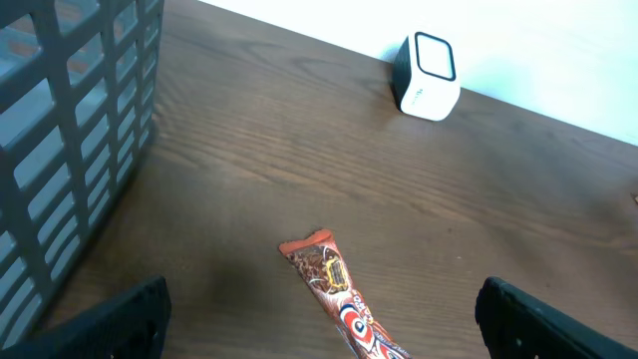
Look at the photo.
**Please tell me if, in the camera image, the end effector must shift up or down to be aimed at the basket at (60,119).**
Up

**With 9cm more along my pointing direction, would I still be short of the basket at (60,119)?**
Nope

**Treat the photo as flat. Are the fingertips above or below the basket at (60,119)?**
Below

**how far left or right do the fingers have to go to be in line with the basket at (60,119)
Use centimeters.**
Left by 10.1cm

